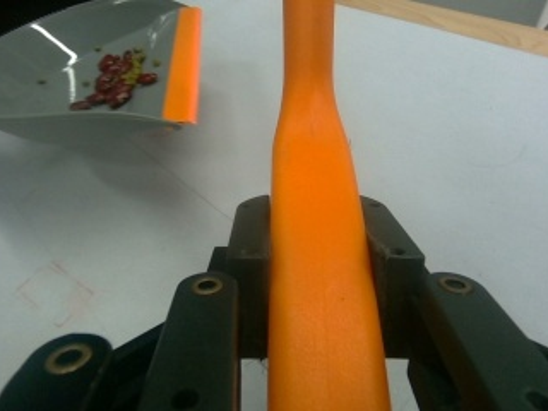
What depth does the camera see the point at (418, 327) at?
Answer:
The camera is 74 mm from the point at (418, 327).
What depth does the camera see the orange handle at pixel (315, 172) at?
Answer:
The camera is 97 mm from the orange handle at pixel (315, 172).
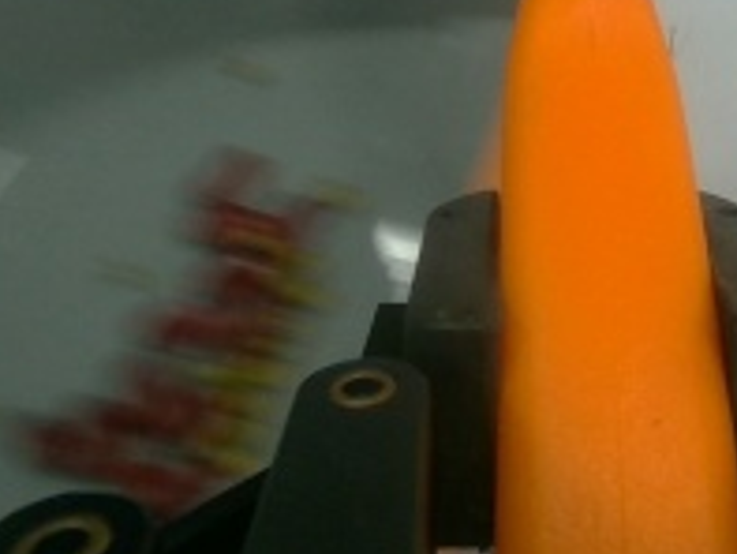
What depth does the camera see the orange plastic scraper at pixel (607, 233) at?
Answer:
The camera is 84 mm from the orange plastic scraper at pixel (607, 233).
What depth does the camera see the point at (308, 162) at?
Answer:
The camera is 187 mm from the point at (308, 162).
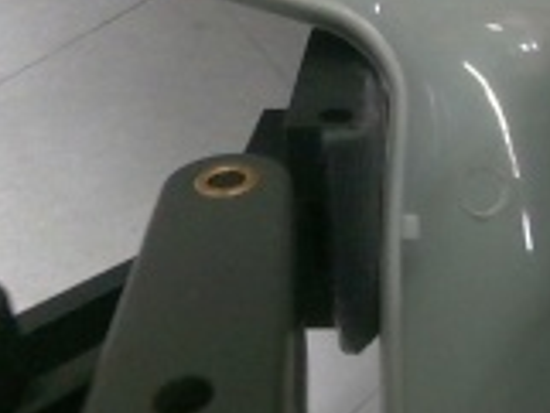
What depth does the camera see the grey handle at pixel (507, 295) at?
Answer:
The camera is 82 mm from the grey handle at pixel (507, 295).
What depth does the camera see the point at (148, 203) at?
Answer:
The camera is 150 mm from the point at (148, 203).
